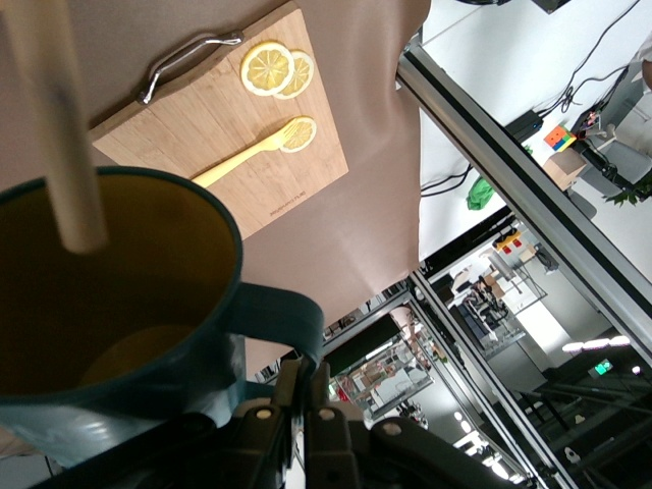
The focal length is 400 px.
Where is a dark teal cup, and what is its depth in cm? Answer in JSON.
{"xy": [123, 336], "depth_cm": 17.8}
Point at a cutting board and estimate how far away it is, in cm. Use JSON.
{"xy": [202, 117], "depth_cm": 41.9}
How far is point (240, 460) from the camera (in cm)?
9.1
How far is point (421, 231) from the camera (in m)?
1.296
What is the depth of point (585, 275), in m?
0.401
